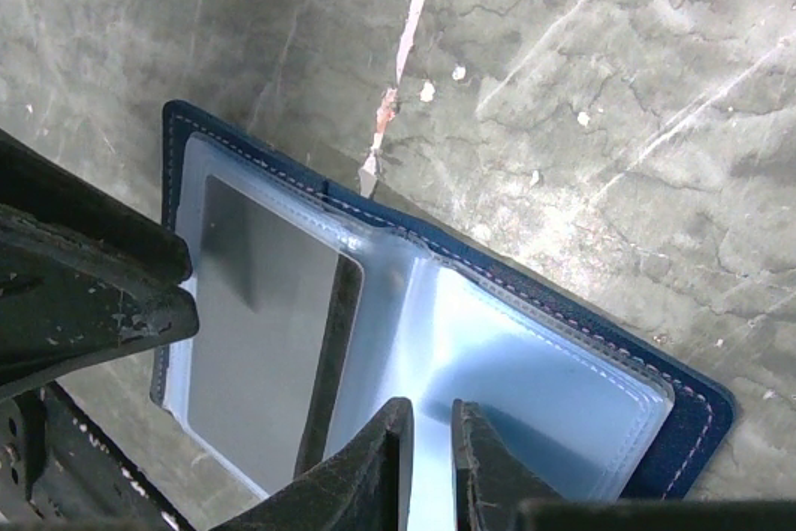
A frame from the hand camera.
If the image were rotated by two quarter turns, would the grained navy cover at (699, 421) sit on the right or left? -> left
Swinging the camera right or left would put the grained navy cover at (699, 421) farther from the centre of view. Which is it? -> left
